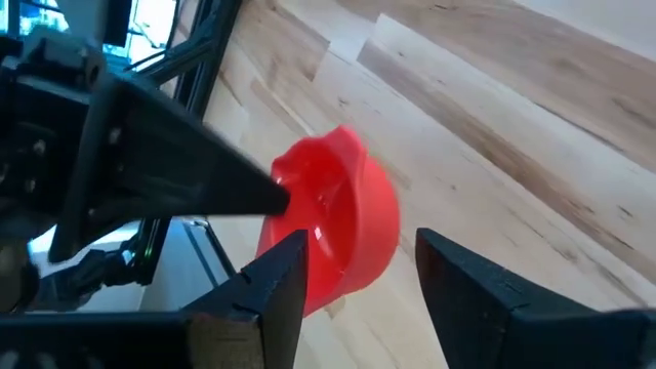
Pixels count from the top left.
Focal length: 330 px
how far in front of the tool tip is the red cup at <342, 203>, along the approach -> Around 3.3cm to go.
